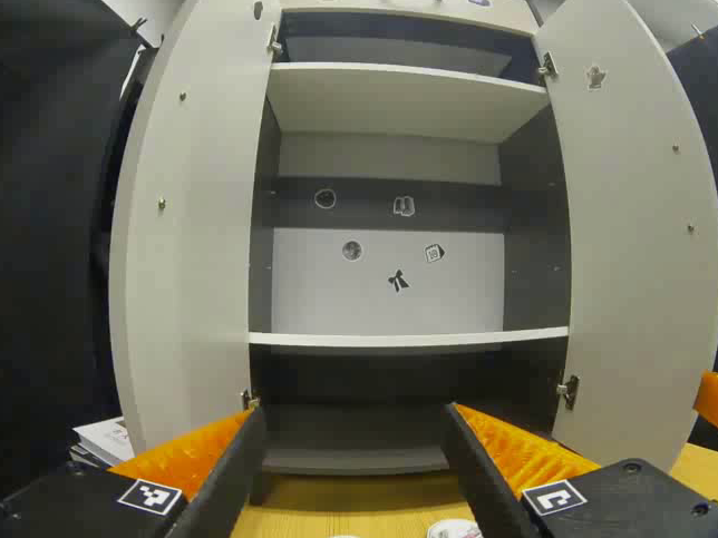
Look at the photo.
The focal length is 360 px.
**Question:** So is the shoe cabinet @ [403, 104] further from the camera than 400mm, would you say? (yes/no)
**Answer:** Yes.

**Question:** From the camera's point of view, is the spot at [442, 40] more than 390mm away? (yes/no)
**Answer:** Yes.

**Question:** So how far is the spot at [163, 467] from the shoe cabinet @ [403, 104]?
**Answer:** 634mm.

**Question:** Report the depth value at the spot at [163, 467].
**Answer:** 86mm.

**Question:** Tell me: the spot at [420, 82] or the spot at [226, 256], which is nearer the camera?
**Answer:** The spot at [226, 256].

